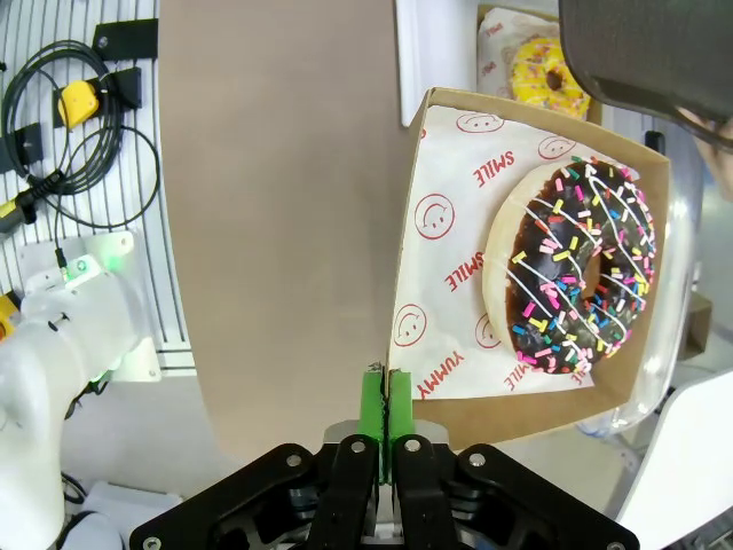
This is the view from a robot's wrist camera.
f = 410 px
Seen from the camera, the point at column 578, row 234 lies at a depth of 14.9 centimeters.
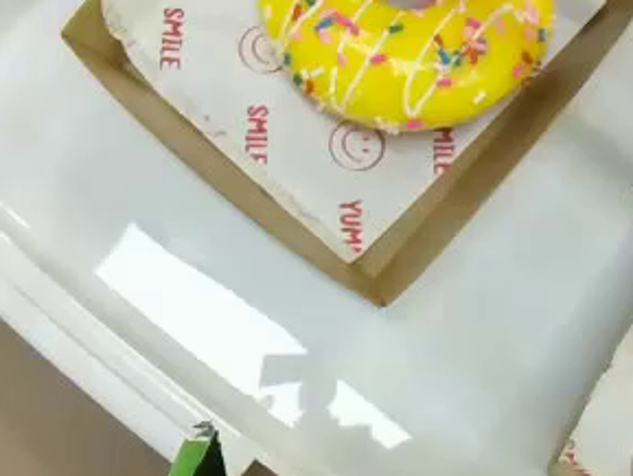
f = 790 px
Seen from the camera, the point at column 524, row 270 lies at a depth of 24.9 centimeters.
